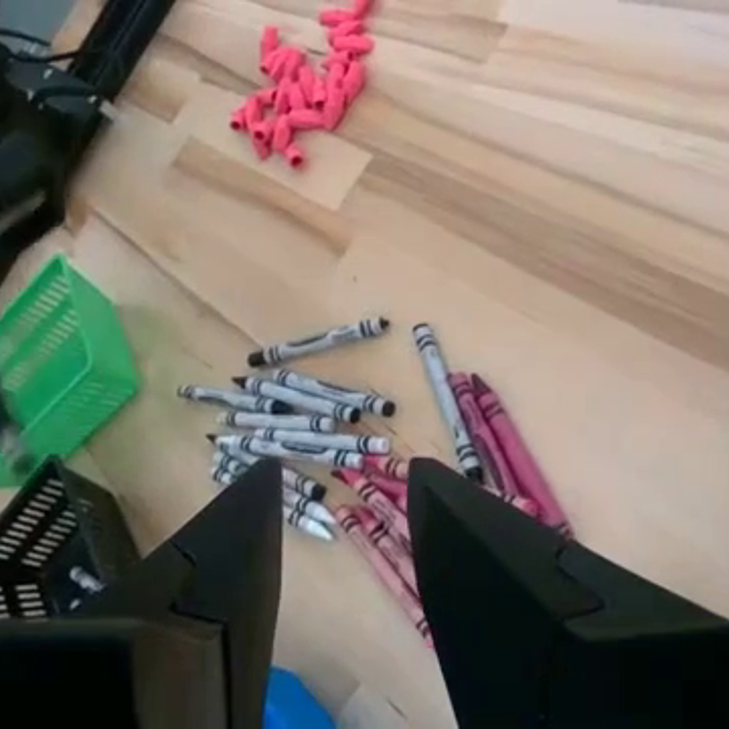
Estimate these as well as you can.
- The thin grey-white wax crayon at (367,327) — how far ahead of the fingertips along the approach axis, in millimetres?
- 247 mm.
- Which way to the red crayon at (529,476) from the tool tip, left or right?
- Right.
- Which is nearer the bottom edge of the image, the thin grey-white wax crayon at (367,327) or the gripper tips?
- The gripper tips.
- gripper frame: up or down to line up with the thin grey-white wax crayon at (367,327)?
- Down.
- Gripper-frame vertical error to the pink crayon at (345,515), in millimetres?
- Down by 127 mm.
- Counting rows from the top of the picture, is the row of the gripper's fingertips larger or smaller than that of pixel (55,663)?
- Smaller.
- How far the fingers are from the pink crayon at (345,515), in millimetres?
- 225 mm.
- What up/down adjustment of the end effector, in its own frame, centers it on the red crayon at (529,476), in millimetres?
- Down by 87 mm.
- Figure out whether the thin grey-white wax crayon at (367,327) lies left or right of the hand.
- Right.
